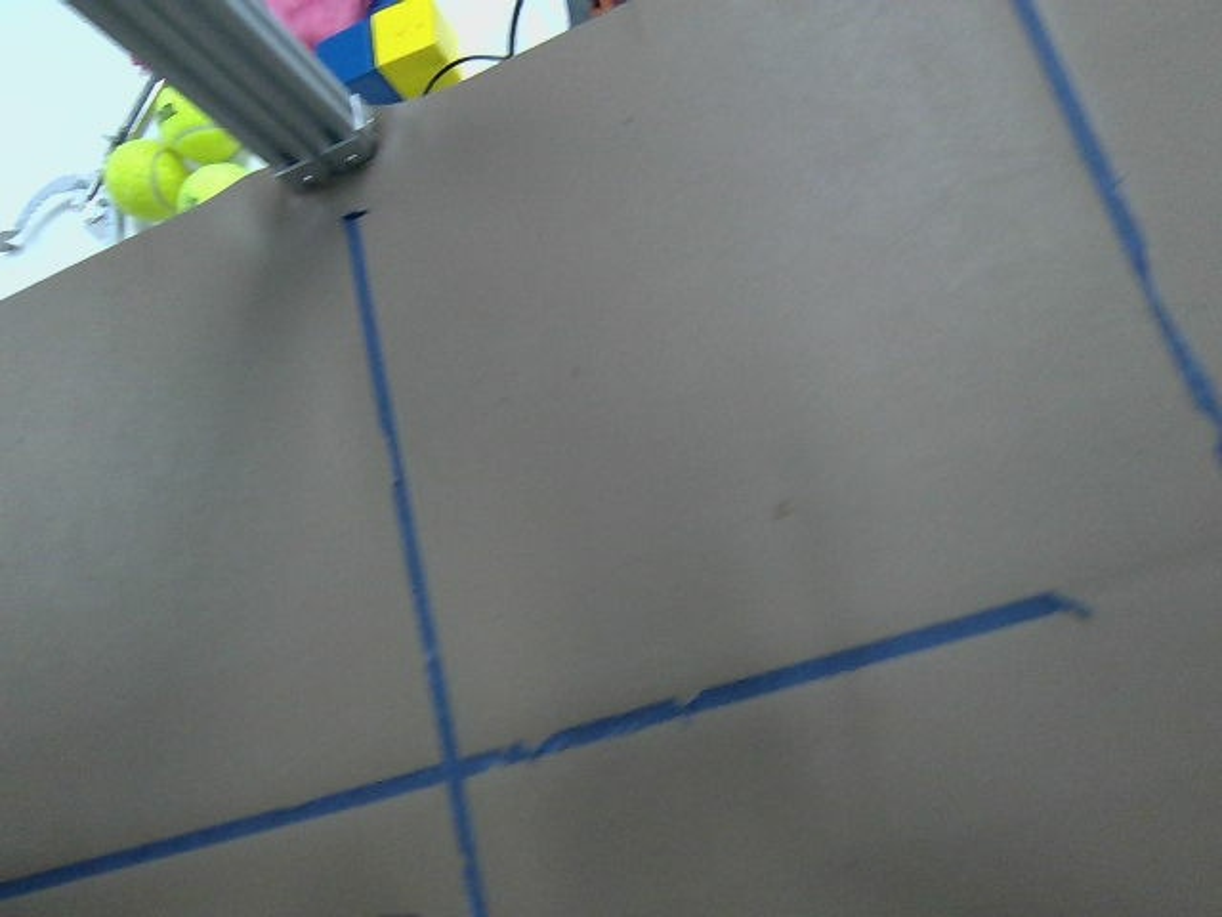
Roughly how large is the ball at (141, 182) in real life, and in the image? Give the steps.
Actual size ≈ 6.5 cm
Edges: (130, 215), (156, 141)
Size in pixels = √((156 - 130)² + (215 - 141)²) = 78 px
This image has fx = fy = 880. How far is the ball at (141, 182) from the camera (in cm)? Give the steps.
Distance = focal length × actual size / size in pixels = 880 × 6.5 / 78 = 73.3 cm
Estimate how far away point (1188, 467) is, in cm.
39.4
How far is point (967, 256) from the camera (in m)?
0.443
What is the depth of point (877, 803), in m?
0.402
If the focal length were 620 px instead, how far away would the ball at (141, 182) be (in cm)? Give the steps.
Distance = focal length × actual size / size in pixels = 620 × 6.5 / 78 = 51.7 cm
